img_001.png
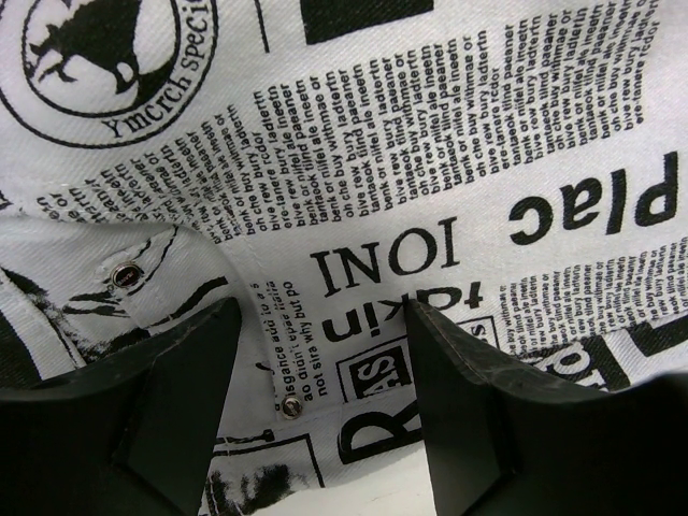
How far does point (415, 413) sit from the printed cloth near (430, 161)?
about 3.9 in

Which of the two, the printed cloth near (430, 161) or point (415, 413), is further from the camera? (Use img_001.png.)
point (415, 413)

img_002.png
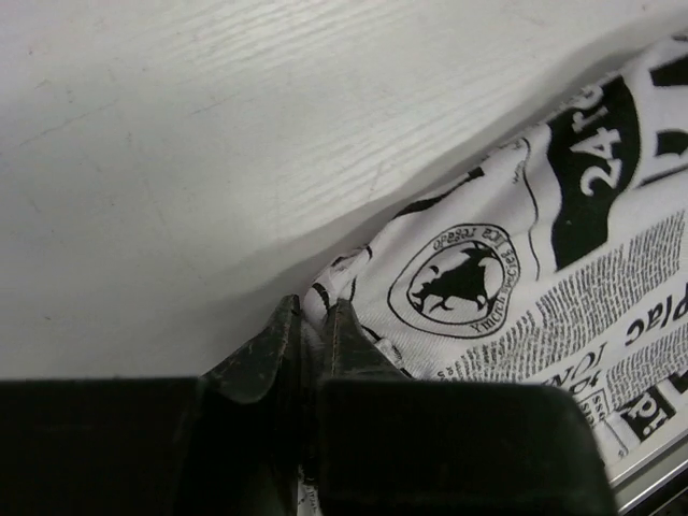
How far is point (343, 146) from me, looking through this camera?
about 5.7 in

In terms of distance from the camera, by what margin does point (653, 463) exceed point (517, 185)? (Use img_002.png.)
about 5.9 in

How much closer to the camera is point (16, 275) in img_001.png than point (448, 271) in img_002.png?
1.3 in

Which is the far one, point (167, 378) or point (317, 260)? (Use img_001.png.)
point (317, 260)

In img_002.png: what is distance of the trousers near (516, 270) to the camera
about 6.6 in

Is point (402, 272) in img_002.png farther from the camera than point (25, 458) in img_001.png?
yes

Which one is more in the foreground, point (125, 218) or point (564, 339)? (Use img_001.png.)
point (125, 218)

